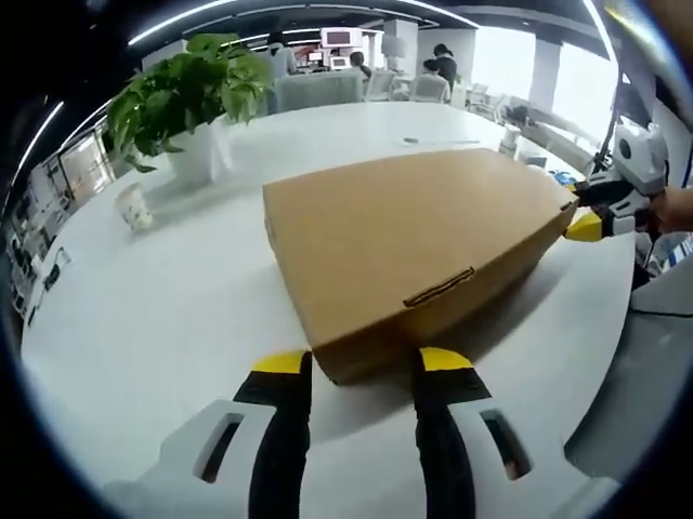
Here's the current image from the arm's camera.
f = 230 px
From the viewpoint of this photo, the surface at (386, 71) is 2117 millimetres away.
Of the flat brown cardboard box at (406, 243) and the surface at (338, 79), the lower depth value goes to the flat brown cardboard box at (406, 243).
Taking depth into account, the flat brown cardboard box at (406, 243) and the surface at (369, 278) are 31 millimetres apart.
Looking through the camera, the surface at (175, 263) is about 238 millimetres away.
